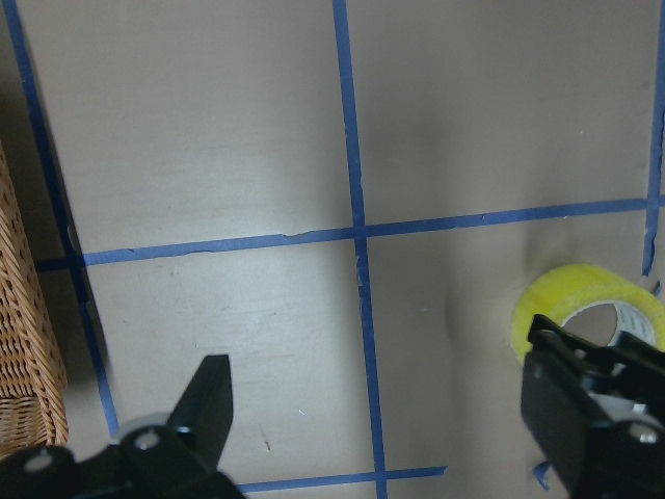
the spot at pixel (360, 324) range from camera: 16.5 inches
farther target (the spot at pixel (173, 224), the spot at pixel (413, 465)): The spot at pixel (413, 465)
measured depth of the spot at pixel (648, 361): 9.7 inches
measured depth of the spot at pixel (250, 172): 15.2 inches
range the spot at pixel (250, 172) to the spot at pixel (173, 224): 3.1 inches
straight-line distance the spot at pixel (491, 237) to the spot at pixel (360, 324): 5.2 inches
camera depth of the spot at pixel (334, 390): 17.1 inches
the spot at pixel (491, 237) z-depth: 15.8 inches
